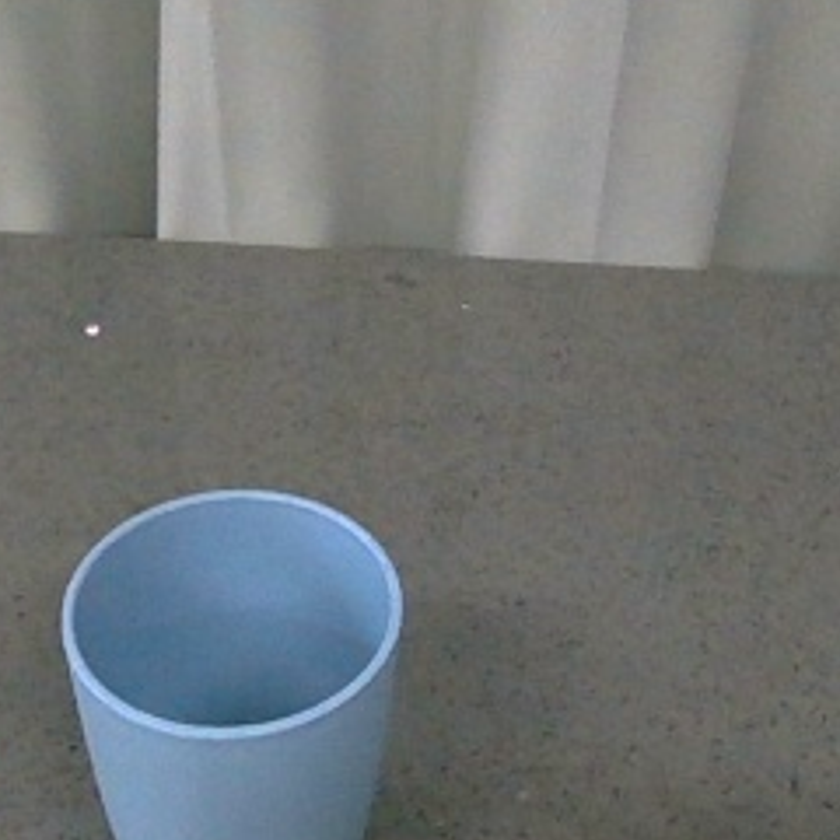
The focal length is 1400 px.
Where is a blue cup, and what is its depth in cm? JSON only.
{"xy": [232, 621], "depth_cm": 38.5}
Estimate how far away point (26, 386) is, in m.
0.586
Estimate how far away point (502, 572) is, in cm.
49.7
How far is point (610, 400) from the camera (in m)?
0.588
